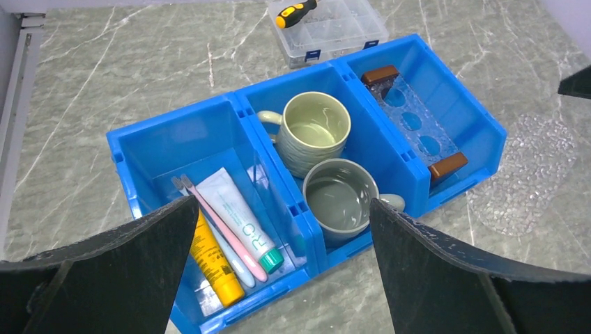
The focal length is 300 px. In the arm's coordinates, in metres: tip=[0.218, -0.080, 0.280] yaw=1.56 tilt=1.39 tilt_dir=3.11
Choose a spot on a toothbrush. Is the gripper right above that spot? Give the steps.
Toothbrush: at (255, 268)
Going straight down, the gripper lands at: (261, 280)
Offset right in the image ≈ -0.009 m
Offset up in the image ≈ 0.013 m
Image right, in the arm's axes = (cos(yaw), sin(yaw)) = (cos(1.56), sin(1.56)) = (0.011, 1.000)
Image up, in the arm's axes = (-sin(yaw), cos(yaw)) = (-1.000, 0.011)
Move = offset right * image right + offset up * image up = -0.009 * (0.011, 1.000) + 0.013 * (-1.000, 0.011) = (-0.013, -0.009) m
Goal = tip + move = (0.218, -0.080) + (-0.013, -0.009) = (0.205, -0.089) m
Distance to move = sqrt((-0.013)^2 + (-0.009)^2) = 0.016 m
Lined up (within 0.02 m)? 0.016 < 0.02, so yes
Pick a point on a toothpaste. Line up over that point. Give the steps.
Toothpaste: at (218, 191)
Going straight down, the gripper lands at: (261, 280)
Offset right in the image ≈ -0.065 m
Offset up in the image ≈ 0.111 m
Image right, in the arm's axes = (cos(yaw), sin(yaw)) = (cos(1.56), sin(1.56)) = (0.011, 1.000)
Image up, in the arm's axes = (-sin(yaw), cos(yaw)) = (-1.000, 0.011)
Move = offset right * image right + offset up * image up = -0.065 * (0.011, 1.000) + 0.111 * (-1.000, 0.011) = (-0.112, -0.064) m
Goal = tip + move = (0.218, -0.080) + (-0.112, -0.064) = (0.106, -0.144) m
Distance to move = sqrt((-0.112)^2 + (-0.064)^2) = 0.129 m
Lined up to begin with (within 0.02 m)? 0.129 >= 0.02, so no
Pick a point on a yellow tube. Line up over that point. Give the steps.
Yellow tube: at (205, 250)
Going straight down, the gripper lands at: (261, 280)
Offset right in the image ≈ -0.070 m
Offset up in the image ≈ 0.029 m
Image right, in the arm's axes = (cos(yaw), sin(yaw)) = (cos(1.56), sin(1.56)) = (0.011, 1.000)
Image up, in the arm's axes = (-sin(yaw), cos(yaw)) = (-1.000, 0.011)
Move = offset right * image right + offset up * image up = -0.070 * (0.011, 1.000) + 0.029 * (-1.000, 0.011) = (-0.030, -0.070) m
Goal = tip + move = (0.218, -0.080) + (-0.030, -0.070) = (0.188, -0.150) m
Distance to move = sqrt((-0.030)^2 + (-0.070)^2) = 0.076 m
Lined up to begin with (within 0.02 m)? 0.076 >= 0.02, so no
